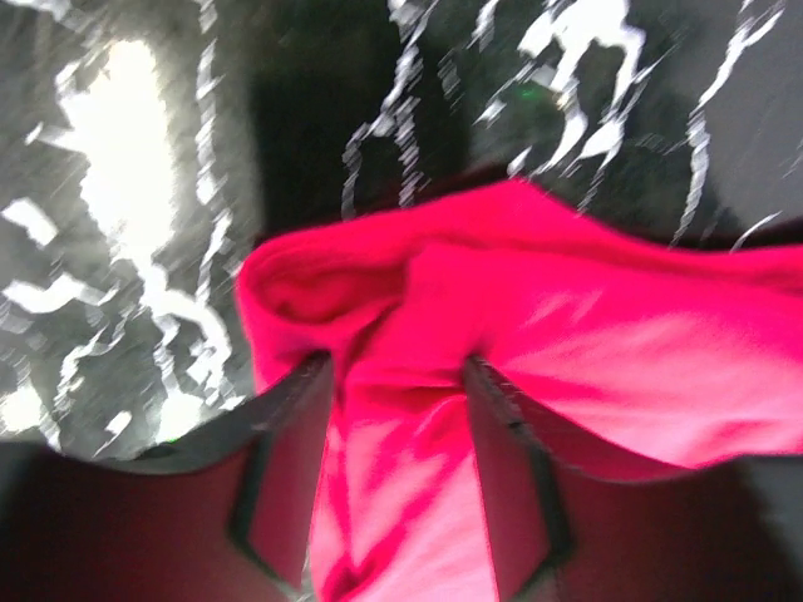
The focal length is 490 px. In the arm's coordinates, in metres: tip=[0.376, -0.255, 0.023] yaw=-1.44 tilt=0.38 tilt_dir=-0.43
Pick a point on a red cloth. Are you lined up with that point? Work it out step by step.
Red cloth: pixel (665, 350)
Going straight down, the gripper lands at: (397, 369)
Gap right in the image ~ 0.091 m
Gap up in the image ~ -0.003 m
Image right, in the arm's axes = (cos(yaw), sin(yaw)) = (cos(-1.44), sin(-1.44)) = (0.130, -0.991)
Image up, in the arm's axes = (-sin(yaw), cos(yaw)) = (0.991, 0.130)
Move = gap right * image right + gap up * image up = 0.091 * (0.130, -0.991) + (-0.003) * (0.991, 0.130) = (0.009, -0.091) m
New position = tip + move = (0.376, -0.255) + (0.009, -0.091) = (0.385, -0.346) m
Length of the move = sqrt(0.009**2 + (-0.091)**2) = 0.091 m
Lined up (within 0.02 m)? 0.091 >= 0.02, so no
